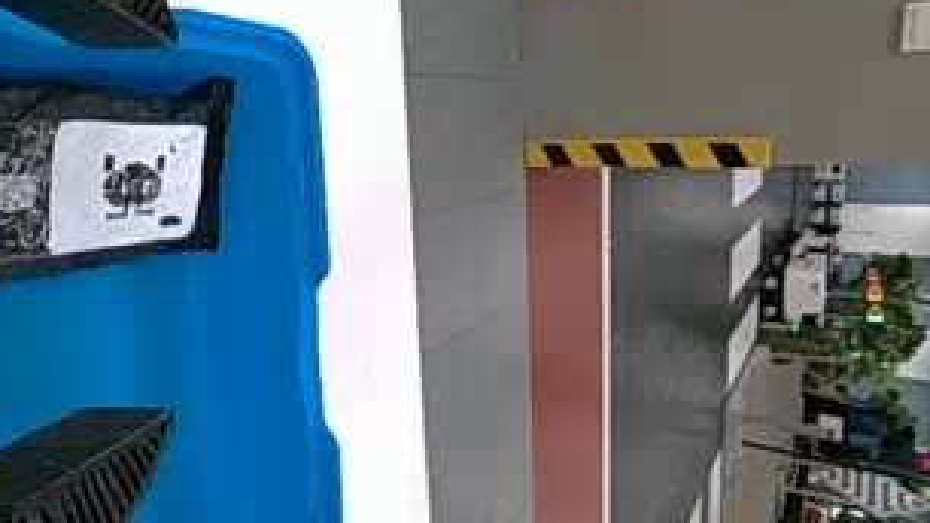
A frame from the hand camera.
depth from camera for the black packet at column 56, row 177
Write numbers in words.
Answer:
Ten inches.
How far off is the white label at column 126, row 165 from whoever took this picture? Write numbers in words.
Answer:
Eleven inches.
